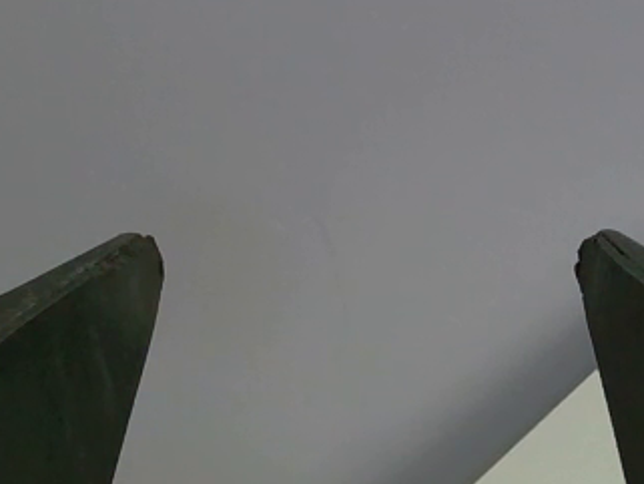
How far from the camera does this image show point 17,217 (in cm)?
28.0

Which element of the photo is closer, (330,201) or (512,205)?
(330,201)

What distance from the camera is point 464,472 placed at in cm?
48.2

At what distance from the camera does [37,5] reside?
10.29 inches

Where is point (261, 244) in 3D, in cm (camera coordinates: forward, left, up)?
(34.5, 2.5, 0.0)

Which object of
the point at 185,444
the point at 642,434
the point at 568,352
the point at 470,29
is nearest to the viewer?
the point at 642,434

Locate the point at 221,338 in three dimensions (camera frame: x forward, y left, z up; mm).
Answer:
(347, 42, -40)

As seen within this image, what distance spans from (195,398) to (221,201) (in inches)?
3.40

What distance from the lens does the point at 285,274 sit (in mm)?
358

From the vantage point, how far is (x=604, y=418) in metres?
0.448

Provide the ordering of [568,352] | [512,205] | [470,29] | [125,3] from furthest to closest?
1. [568,352]
2. [512,205]
3. [470,29]
4. [125,3]

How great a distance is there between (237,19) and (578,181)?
0.858 feet

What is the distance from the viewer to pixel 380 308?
40.0 centimetres

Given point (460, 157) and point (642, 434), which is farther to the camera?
point (460, 157)

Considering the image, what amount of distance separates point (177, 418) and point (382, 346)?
0.370ft

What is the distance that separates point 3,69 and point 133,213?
0.234ft

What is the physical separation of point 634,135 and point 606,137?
0.033 metres

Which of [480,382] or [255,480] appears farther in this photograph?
[480,382]

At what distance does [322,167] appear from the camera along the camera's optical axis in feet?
1.156

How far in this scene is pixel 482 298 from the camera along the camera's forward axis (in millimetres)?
449

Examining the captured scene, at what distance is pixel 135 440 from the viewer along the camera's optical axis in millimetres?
337

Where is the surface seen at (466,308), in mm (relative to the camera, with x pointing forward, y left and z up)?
(442, -82, -37)

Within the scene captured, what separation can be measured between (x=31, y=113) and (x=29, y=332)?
0.185 metres
